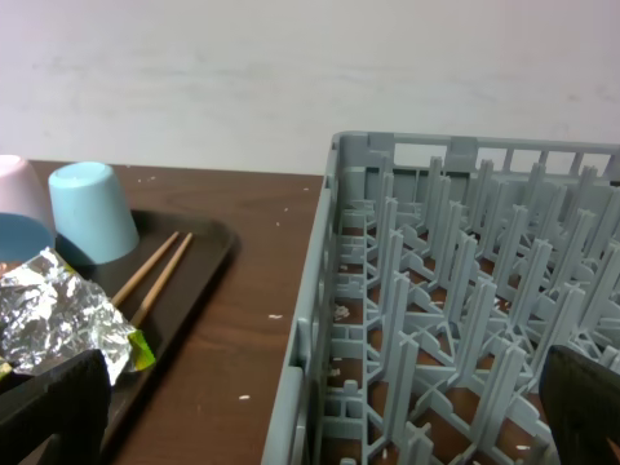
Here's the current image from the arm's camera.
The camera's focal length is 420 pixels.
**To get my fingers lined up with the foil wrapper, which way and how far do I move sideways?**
Left: 7.0 inches

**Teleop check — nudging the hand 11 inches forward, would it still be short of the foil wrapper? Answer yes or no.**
No

